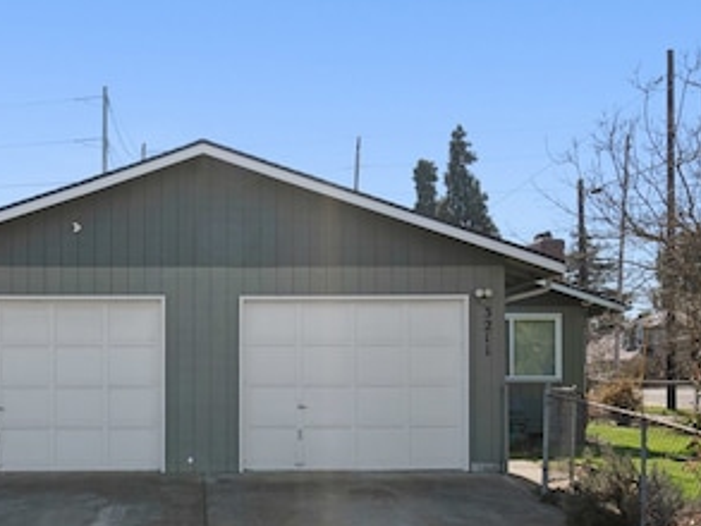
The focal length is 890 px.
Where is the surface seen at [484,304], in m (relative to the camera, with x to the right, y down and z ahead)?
(1.60, 0.54, 11.38)

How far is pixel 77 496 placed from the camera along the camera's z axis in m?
8.90

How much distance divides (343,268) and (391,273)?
593mm

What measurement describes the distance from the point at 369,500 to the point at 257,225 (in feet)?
12.2

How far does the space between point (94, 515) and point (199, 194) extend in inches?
172

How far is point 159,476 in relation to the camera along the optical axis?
1014 cm

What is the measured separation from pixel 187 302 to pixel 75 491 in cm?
270

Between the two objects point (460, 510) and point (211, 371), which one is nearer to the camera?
point (460, 510)

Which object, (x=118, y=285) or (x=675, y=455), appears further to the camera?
(x=675, y=455)

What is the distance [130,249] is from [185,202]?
2.96 feet

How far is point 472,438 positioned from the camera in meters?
11.2

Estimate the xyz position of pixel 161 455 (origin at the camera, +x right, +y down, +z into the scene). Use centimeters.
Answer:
(-229, 234, 1049)

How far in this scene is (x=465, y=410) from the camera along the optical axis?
11.2m

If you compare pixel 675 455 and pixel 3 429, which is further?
pixel 675 455

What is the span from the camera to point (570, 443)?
1018cm

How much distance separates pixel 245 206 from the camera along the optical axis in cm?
1102

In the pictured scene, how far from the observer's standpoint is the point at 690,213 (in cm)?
868

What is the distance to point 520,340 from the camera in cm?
1752

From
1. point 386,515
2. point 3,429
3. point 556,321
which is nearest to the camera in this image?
point 386,515

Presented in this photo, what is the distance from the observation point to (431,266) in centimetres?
1133

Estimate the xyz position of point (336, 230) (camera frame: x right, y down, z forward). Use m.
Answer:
(-0.20, -0.39, 11.17)

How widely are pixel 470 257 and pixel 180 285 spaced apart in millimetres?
3597

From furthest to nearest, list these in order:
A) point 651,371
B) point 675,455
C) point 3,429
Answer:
point 651,371 > point 675,455 > point 3,429
